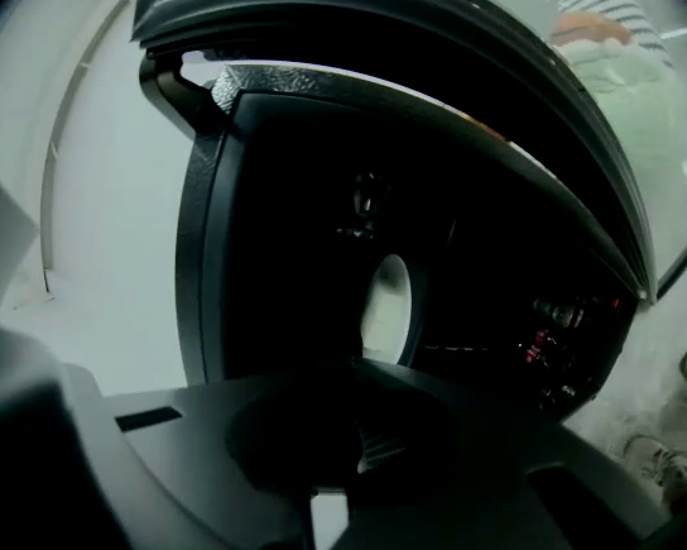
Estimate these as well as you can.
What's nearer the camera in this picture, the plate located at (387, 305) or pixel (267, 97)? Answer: pixel (267, 97)
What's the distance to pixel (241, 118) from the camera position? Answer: 6.8cm
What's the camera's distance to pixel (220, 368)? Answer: 10.7cm
